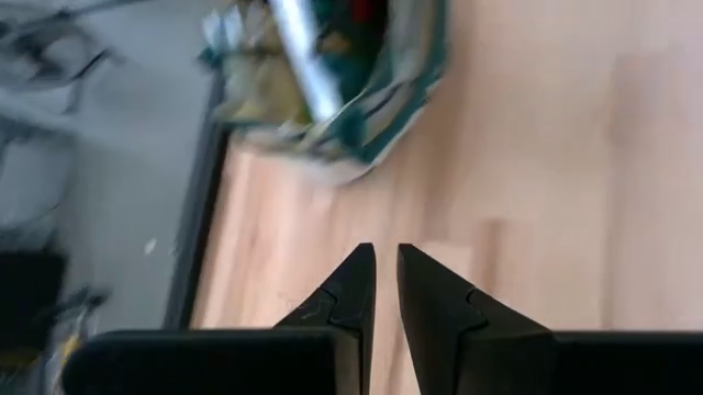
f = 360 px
[request] How much do the fingers need to go left or right to get in line with the pale shaft located at <302, 55>?
A: 0.040 m to the left
B: 0.040 m to the right
[reply] A
[request] Along the direction of approach, how far does the pale shaft located at <302, 55> lie ahead of the tips?
A: 0.245 m
B: 0.117 m
[reply] B
[request] In the image, to point at the pale shaft located at <302, 55>, up or down for the end effector?
A: down
B: up
[reply] B
